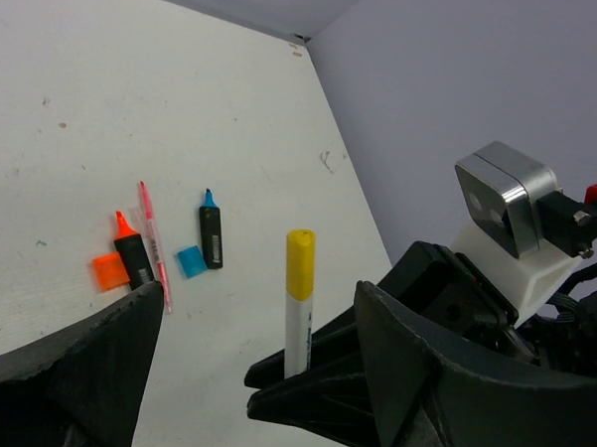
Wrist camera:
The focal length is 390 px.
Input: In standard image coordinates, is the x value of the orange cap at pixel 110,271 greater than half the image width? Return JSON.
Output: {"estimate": "no"}
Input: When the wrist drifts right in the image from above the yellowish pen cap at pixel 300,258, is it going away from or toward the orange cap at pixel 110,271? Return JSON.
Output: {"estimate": "away from"}
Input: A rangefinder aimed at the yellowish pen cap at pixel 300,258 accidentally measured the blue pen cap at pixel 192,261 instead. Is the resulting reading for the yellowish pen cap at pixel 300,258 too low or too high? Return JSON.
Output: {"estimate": "too high"}
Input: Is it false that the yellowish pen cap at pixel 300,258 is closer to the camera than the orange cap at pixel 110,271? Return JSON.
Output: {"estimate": "no"}
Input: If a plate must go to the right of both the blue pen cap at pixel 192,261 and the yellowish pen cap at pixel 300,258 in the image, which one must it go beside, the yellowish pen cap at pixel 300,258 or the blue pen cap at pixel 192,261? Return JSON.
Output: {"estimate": "the yellowish pen cap"}
